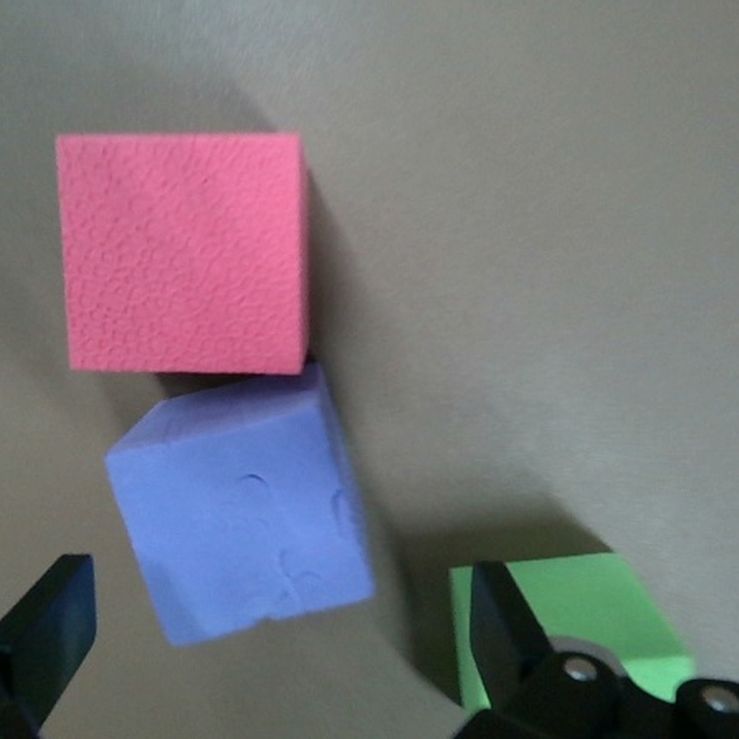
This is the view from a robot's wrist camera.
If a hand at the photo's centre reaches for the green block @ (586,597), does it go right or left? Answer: right
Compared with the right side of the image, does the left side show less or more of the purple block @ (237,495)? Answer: more
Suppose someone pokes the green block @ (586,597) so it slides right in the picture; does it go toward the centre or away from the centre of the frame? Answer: away from the centre
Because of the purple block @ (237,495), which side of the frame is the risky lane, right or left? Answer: left
